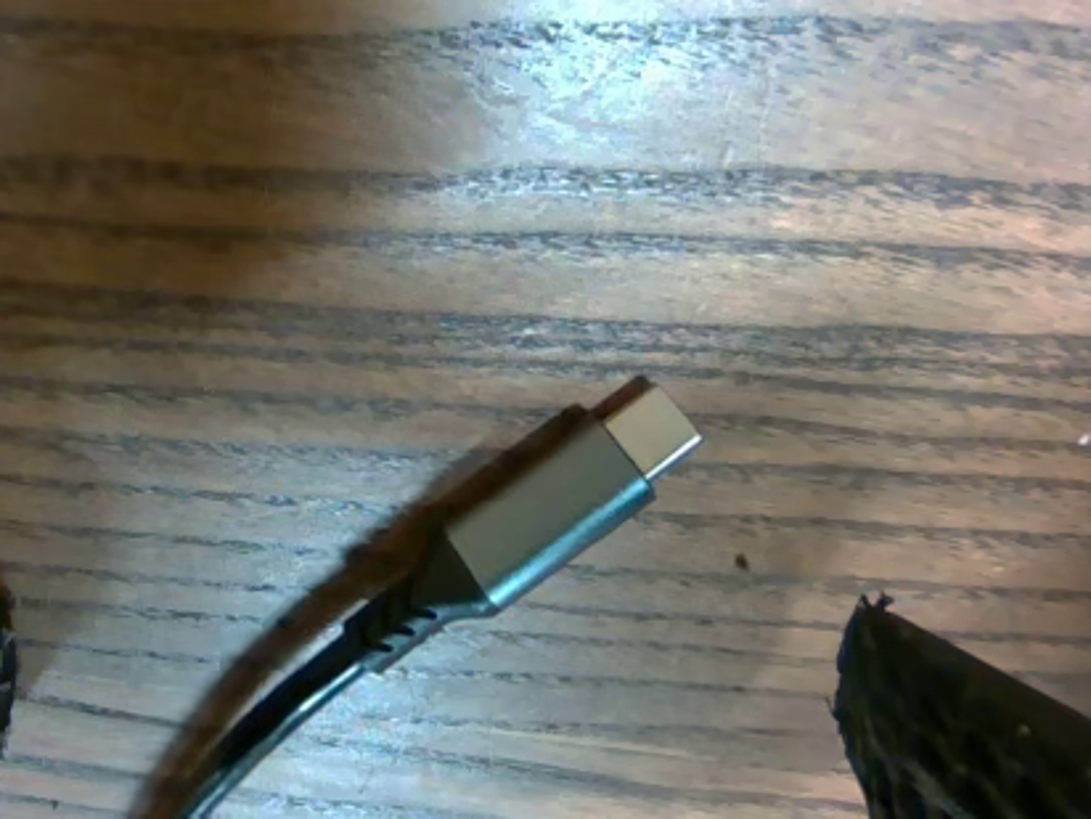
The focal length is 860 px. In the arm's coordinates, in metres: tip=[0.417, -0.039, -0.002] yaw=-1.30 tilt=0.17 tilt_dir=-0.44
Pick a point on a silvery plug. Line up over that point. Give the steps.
Silvery plug: at (565, 504)
Where the gripper would land: (424, 630)
Offset right in the picture ≈ 0.016 m
Offset up in the picture ≈ 0.015 m
Picture right, in the arm's axes = (cos(yaw), sin(yaw)) = (cos(-1.30), sin(-1.30)) = (0.267, -0.964)
Picture up, in the arm's axes = (-sin(yaw), cos(yaw)) = (0.964, 0.267)
Move = offset right × picture right + offset up × picture up = 0.016 × (0.267, -0.964) + 0.015 × (0.964, 0.267) = (0.019, -0.011) m
Goal = tip + move = (0.417, -0.039) + (0.019, -0.011) = (0.436, -0.050) m
Length of the move = √(0.019² + (-0.011)²) = 0.022 m
Lined up to begin with (within 0.02 m)? 0.022 ≥ 0.02, so no
